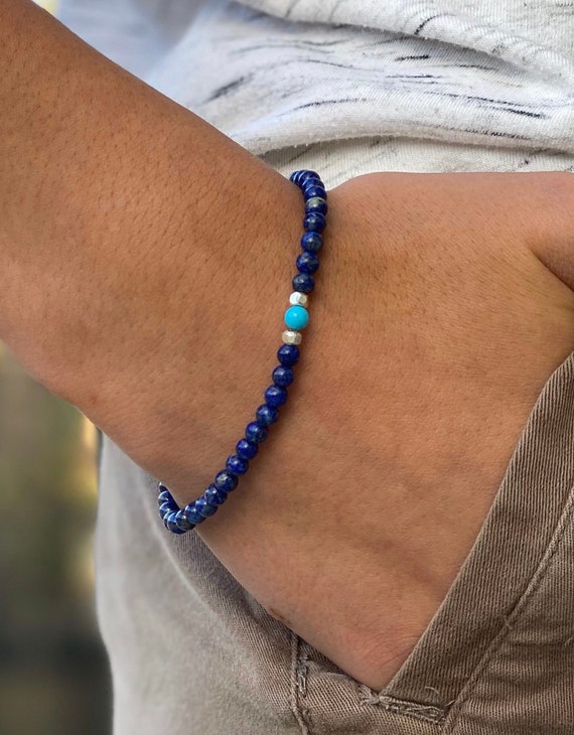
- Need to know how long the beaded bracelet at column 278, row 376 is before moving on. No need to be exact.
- Around 6 centimetres.
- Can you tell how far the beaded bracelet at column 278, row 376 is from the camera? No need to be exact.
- Around 20 centimetres.
